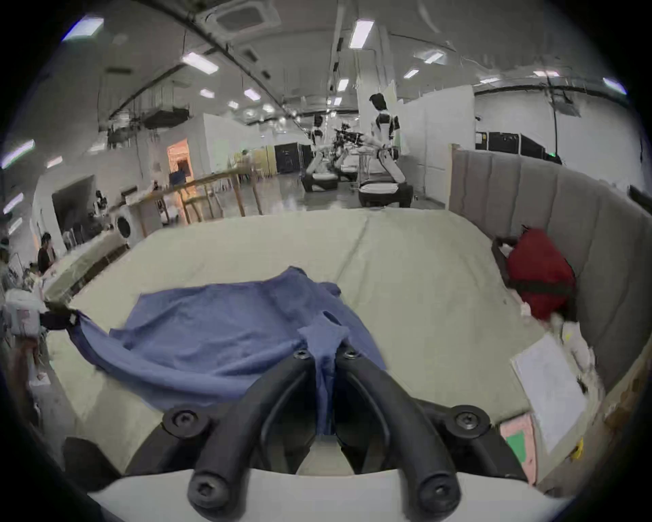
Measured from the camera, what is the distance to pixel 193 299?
0.400m

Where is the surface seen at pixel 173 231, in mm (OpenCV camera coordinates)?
(-996, -193, 997)

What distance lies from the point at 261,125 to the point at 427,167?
686.6 centimetres

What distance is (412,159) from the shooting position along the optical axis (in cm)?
287.3

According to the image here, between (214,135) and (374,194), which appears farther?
(214,135)

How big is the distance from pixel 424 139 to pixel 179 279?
339.5 cm

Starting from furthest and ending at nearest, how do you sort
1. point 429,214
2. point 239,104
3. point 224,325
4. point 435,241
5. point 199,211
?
point 239,104
point 199,211
point 429,214
point 435,241
point 224,325

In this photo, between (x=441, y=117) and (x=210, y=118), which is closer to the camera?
(x=441, y=117)

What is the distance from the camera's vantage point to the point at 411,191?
7.083 ft

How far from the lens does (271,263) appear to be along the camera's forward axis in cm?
55.8

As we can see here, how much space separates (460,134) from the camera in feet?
5.521

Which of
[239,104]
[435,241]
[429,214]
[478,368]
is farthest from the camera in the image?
[239,104]

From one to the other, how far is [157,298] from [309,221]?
0.677 metres

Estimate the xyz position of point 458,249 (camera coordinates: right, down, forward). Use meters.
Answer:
(0.444, -0.041, 0.546)

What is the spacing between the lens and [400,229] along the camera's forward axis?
707mm

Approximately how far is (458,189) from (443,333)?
0.819 meters

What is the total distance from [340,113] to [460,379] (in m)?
8.504

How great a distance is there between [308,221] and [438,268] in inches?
22.81

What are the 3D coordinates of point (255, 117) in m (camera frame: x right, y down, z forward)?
(-2.850, -5.833, 6.039)

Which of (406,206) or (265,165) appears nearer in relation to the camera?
(406,206)

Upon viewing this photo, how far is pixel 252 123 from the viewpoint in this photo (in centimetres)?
617.2

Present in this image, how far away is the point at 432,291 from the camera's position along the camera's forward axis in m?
0.402

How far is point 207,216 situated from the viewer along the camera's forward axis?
3.132 meters
